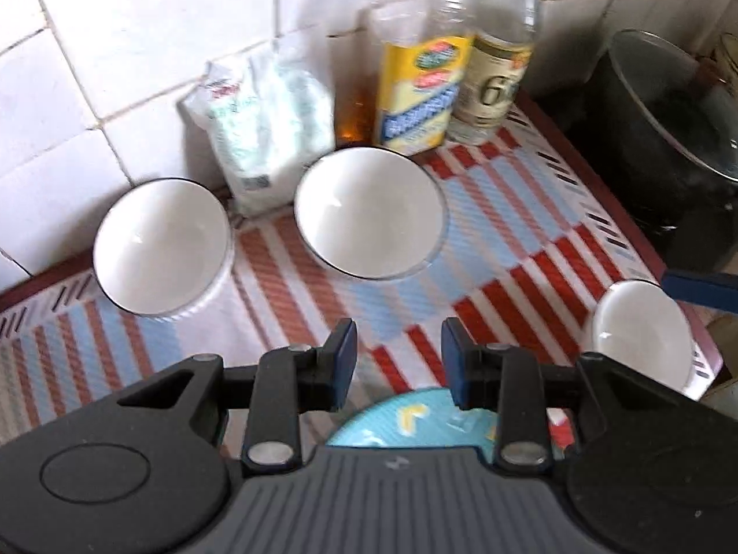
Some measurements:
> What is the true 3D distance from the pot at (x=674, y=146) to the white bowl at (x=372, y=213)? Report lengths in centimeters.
31.4 centimeters
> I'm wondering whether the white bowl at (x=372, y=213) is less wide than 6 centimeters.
no
